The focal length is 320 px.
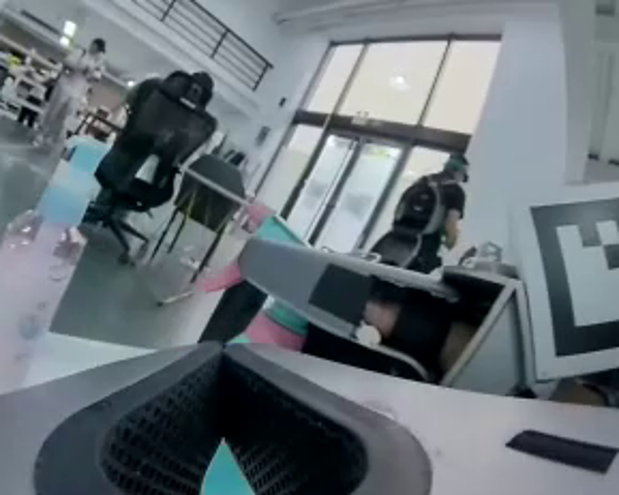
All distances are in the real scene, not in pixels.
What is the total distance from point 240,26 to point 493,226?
5888 millimetres

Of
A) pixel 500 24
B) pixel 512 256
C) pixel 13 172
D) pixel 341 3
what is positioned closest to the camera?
pixel 13 172

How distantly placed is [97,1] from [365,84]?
484.6 centimetres

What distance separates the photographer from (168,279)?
1.86 metres

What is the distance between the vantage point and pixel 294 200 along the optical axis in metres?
5.59

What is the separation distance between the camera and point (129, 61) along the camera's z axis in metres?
4.87

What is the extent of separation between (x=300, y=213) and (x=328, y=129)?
1556mm

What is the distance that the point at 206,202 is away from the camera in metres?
1.82

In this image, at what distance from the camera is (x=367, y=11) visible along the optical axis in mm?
4968

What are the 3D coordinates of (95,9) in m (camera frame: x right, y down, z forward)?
(-3.308, -3.862, 3.588)

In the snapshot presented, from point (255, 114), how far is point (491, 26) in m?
4.52

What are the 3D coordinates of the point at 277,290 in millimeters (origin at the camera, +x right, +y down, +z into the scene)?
(-15, 21, 158)

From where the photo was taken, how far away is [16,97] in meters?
3.30

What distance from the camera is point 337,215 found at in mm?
5062

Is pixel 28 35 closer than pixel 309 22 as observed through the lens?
Yes

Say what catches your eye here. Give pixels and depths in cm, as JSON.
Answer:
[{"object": "spray bottle", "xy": [28, 281], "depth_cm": 13.8}]

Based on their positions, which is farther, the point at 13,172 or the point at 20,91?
the point at 20,91

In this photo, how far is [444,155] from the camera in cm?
431.0
